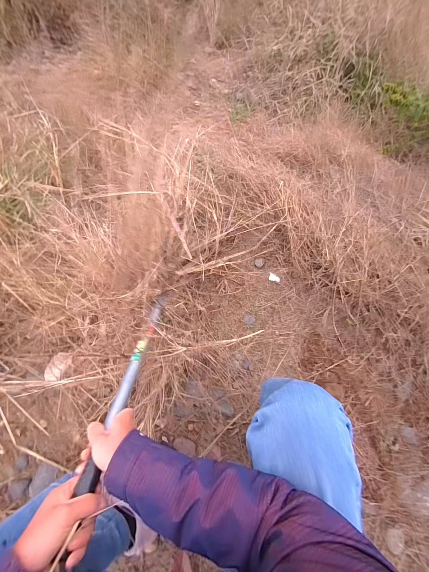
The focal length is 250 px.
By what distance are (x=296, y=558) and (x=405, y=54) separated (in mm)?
2379

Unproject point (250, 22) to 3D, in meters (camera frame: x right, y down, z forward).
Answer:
(0.277, -2.009, 1.962)

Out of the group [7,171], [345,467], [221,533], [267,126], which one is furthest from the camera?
[267,126]

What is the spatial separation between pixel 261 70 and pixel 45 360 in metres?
2.195

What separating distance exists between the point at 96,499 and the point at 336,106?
82.42 inches

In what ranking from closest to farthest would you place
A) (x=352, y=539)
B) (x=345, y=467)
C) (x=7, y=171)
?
(x=352, y=539) < (x=345, y=467) < (x=7, y=171)

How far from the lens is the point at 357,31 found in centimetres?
153.5

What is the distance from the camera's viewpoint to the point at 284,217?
96.8 cm

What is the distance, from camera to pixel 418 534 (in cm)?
62.2

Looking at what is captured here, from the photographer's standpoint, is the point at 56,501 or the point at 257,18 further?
the point at 257,18

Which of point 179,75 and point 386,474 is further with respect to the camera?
point 179,75

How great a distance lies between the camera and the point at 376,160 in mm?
1167

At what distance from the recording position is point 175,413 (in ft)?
2.441

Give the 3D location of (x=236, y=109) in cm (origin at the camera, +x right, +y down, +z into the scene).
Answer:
(14.6, -114.3, 164.2)

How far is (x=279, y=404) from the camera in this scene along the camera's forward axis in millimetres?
365

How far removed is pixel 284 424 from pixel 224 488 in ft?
0.382

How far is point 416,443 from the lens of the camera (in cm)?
71.3

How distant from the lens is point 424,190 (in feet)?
3.478

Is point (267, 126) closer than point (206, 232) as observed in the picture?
No

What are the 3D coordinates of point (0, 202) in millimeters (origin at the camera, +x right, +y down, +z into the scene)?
(-745, -287, 874)

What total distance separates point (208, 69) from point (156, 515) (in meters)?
2.517

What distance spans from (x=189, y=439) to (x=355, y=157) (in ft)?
4.328

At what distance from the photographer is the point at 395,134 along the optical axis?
1.469 metres
